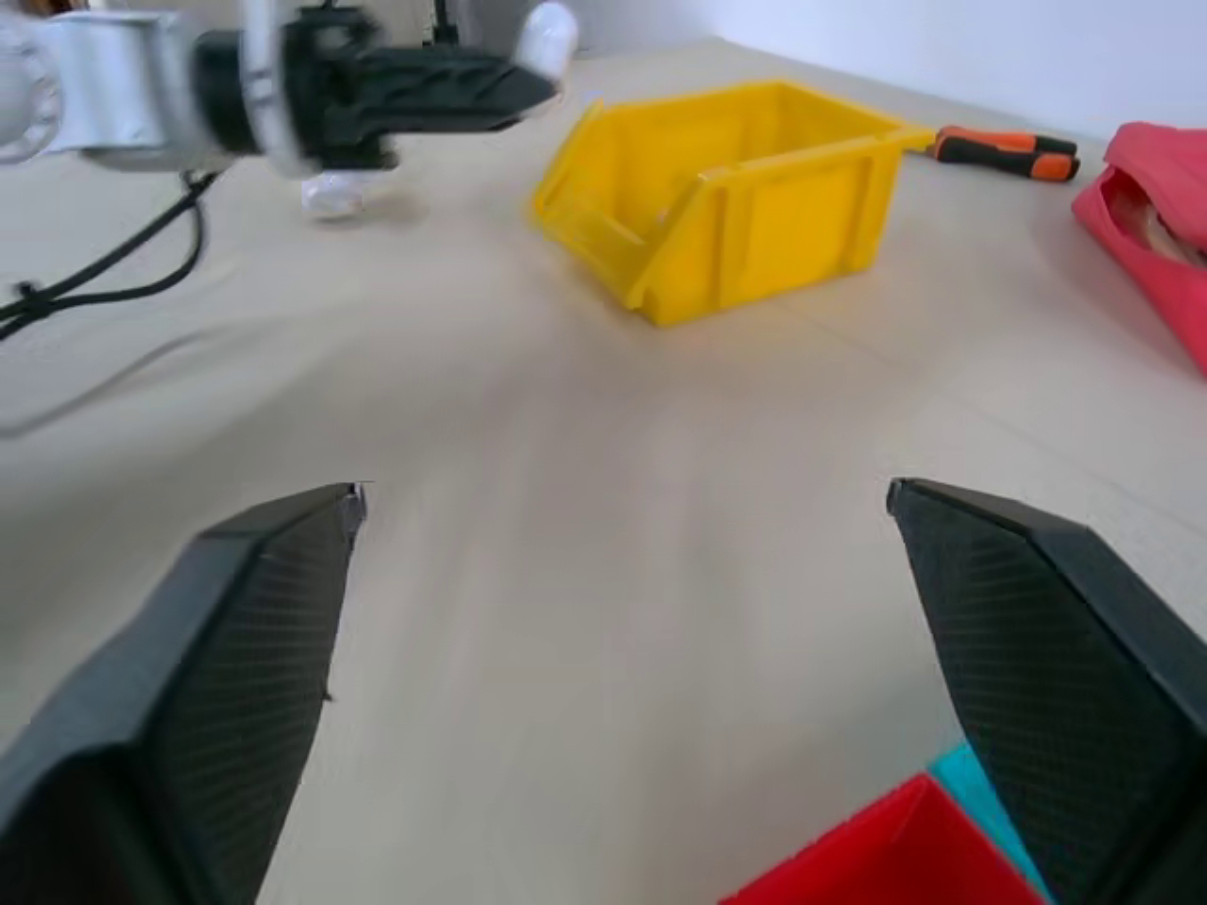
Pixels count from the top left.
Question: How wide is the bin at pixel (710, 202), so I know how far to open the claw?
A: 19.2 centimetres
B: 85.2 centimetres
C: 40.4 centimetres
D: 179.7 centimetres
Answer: A

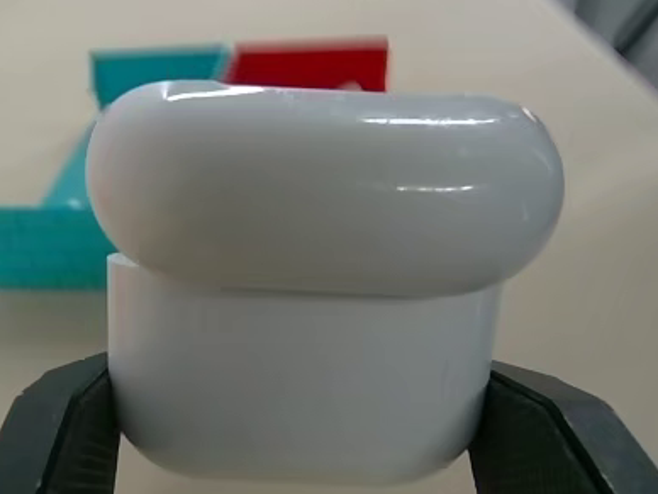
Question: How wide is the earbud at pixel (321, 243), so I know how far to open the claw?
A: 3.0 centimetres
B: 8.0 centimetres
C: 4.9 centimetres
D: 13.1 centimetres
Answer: C

